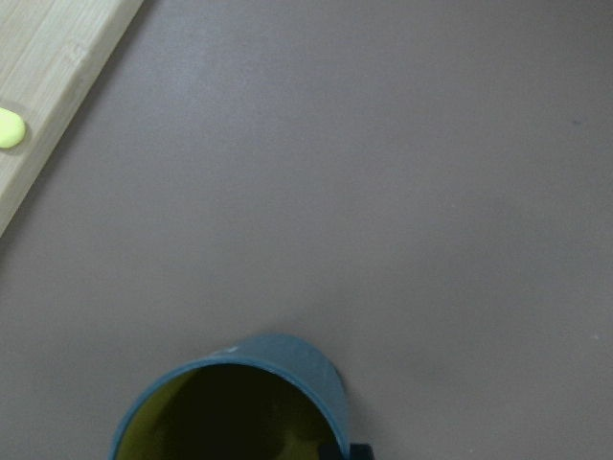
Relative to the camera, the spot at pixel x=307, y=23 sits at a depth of 269 millimetres.
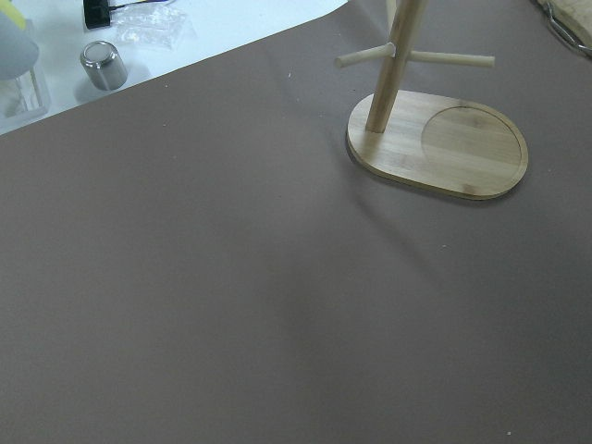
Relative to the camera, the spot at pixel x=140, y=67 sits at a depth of 700 millimetres.
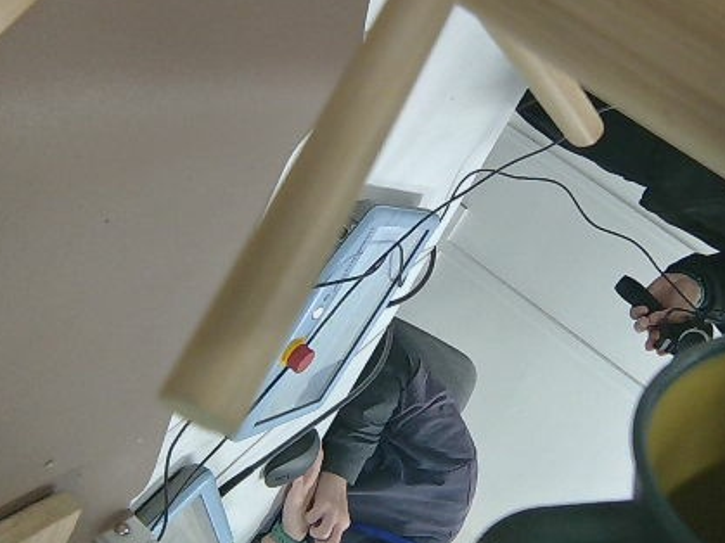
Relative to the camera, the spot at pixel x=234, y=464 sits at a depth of 993 millimetres.
